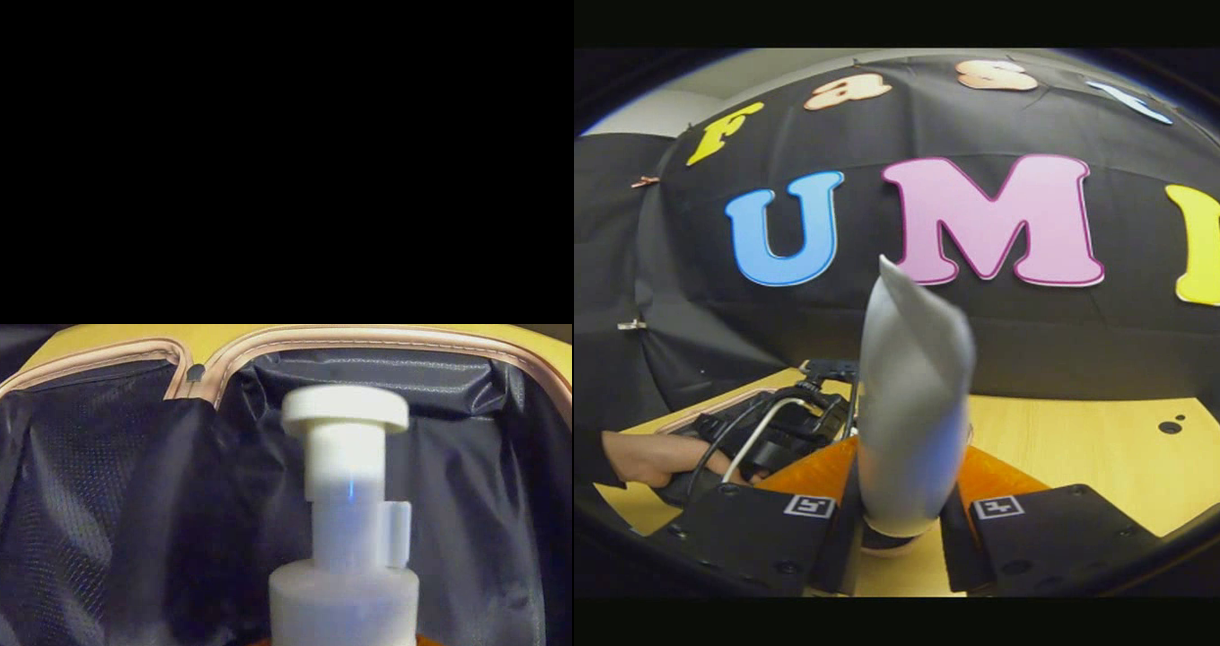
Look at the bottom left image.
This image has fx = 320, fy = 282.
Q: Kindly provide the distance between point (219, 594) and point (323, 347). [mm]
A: That's roughly 172 mm.
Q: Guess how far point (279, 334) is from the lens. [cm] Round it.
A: Roughly 18 cm from the viewpoint.
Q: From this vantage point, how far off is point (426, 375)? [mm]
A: Depth: 176 mm.
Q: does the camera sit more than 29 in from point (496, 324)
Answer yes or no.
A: no
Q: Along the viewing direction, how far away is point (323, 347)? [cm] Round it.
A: About 18 cm from the camera.
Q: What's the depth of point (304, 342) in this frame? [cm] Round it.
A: 18 cm, roughly.
